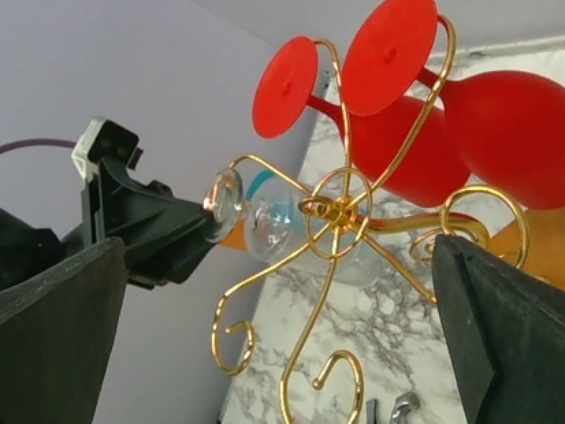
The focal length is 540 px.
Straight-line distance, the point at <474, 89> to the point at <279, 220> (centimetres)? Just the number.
17.0

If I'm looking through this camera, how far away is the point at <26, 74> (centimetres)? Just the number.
76.3

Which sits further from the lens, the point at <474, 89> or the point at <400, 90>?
point at <474, 89>

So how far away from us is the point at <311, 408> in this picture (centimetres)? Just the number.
76.7

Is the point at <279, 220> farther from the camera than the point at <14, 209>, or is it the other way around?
point at <14, 209>

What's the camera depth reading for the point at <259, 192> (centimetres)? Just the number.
42.2

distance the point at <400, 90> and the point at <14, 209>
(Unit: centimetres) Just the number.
67.9

